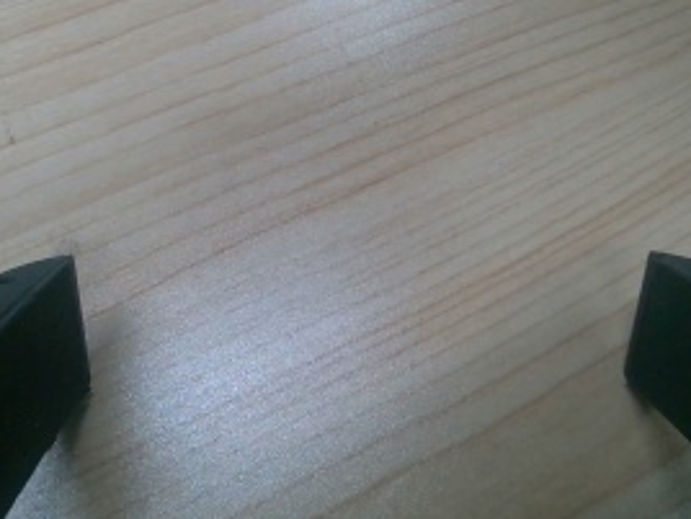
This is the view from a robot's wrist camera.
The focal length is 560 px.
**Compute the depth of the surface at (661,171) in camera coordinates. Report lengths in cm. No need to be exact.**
Around 12 cm

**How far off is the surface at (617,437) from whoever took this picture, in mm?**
Around 100 mm

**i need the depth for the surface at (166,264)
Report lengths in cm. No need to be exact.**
Around 11 cm

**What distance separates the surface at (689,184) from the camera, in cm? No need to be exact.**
Around 12 cm

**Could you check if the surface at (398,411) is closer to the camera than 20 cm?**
Yes

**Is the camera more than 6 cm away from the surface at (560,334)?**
Yes

